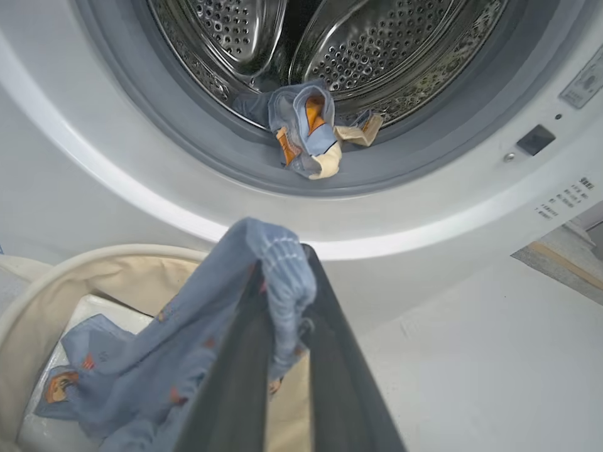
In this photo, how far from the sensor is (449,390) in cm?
70.2

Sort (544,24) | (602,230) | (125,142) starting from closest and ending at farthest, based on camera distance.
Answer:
(544,24)
(125,142)
(602,230)

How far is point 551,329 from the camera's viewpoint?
3.519 ft

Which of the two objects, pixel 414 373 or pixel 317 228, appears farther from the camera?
pixel 414 373

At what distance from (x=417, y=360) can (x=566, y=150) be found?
599 mm

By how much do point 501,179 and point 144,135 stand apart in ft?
1.026

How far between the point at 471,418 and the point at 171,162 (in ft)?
2.635

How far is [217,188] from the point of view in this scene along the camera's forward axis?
0.299 metres

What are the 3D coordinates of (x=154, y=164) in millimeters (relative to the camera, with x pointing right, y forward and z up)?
(-136, 281, 56)

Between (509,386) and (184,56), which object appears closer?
(184,56)

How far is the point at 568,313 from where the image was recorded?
1.204 metres

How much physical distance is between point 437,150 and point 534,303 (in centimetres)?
120.0

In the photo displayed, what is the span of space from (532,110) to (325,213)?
18.7 centimetres

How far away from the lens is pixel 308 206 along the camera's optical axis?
307 millimetres

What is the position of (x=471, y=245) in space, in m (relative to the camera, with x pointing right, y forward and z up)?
(0.173, 0.315, -0.020)

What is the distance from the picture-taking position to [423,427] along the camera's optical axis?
611 mm

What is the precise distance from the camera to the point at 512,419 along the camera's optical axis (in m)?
0.742

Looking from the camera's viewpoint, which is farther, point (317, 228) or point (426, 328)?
point (426, 328)

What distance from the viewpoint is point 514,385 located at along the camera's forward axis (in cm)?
81.6

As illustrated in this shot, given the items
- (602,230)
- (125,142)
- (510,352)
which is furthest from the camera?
(602,230)

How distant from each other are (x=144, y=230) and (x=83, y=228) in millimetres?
63

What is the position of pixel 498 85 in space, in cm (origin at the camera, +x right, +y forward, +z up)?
(13.9, 21.4, 9.9)

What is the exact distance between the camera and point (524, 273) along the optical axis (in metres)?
1.238
